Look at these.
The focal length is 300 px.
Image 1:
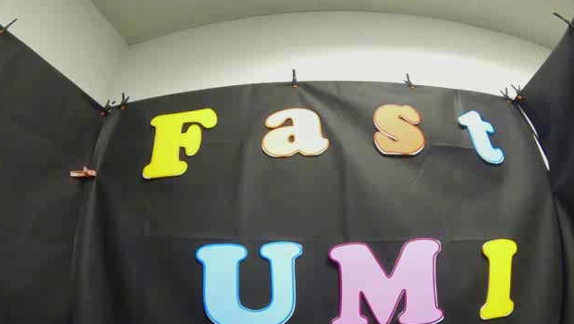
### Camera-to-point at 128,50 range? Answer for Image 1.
178.6cm

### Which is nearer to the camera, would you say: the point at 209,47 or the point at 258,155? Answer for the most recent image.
the point at 258,155

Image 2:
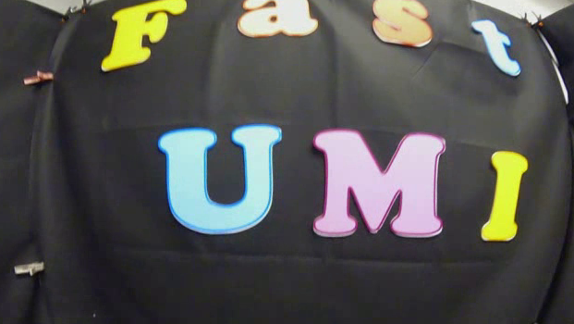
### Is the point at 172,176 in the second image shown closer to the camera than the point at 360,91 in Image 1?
yes

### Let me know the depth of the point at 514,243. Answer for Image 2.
69.5cm

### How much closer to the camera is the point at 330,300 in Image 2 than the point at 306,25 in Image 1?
99.2cm

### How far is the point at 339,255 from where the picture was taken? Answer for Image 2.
71.0cm

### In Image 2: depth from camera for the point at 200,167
74.2cm

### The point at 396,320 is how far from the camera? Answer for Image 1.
69.5cm

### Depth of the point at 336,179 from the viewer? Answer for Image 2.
73.7cm

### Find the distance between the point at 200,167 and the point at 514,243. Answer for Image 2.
96.6cm

